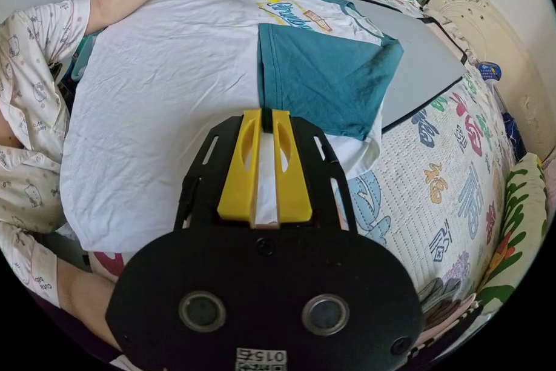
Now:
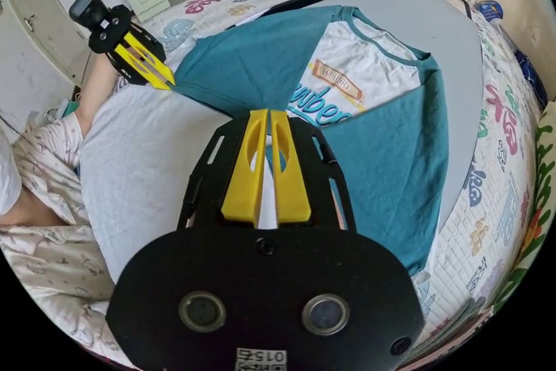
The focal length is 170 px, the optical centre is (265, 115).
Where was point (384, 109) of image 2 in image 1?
[344, 40]
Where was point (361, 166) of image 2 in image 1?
[317, 49]
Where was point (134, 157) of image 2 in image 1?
[163, 17]
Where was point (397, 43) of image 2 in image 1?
[372, 25]
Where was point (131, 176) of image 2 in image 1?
[155, 24]
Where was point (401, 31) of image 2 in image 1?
[381, 26]
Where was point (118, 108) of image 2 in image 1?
out of view
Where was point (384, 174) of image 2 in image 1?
[333, 60]
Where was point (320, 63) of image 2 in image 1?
[310, 12]
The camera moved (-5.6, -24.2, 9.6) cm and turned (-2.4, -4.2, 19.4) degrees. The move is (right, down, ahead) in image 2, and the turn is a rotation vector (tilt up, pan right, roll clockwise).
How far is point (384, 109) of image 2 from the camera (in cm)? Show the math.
Same point in image 1: (344, 40)
Lens distortion: too large to triangulate
Depth ≈ 24.3 cm
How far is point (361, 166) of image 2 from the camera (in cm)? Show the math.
Same point in image 1: (317, 49)
Lens distortion: too large to triangulate
Depth ≈ 20.4 cm
